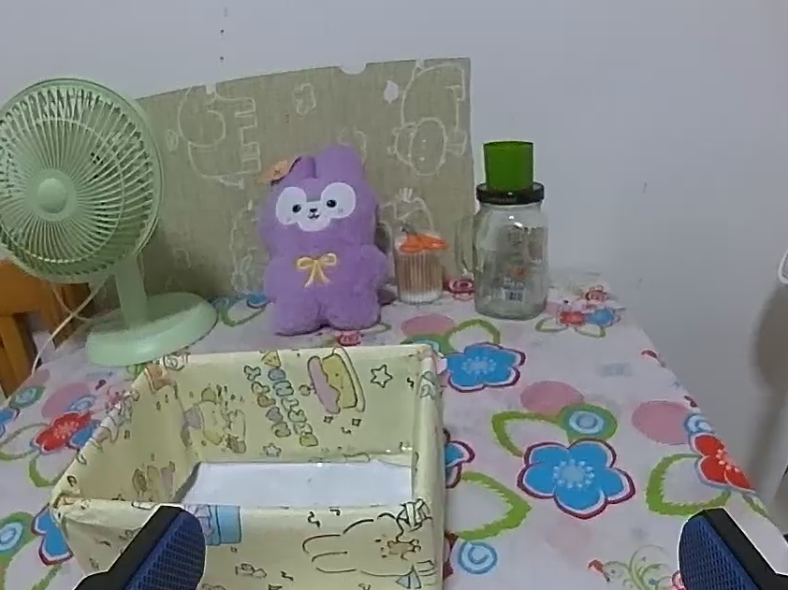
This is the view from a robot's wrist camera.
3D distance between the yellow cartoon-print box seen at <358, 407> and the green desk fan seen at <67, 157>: 36.9 cm
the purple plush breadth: 12.4 cm
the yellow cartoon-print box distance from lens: 37.1 cm
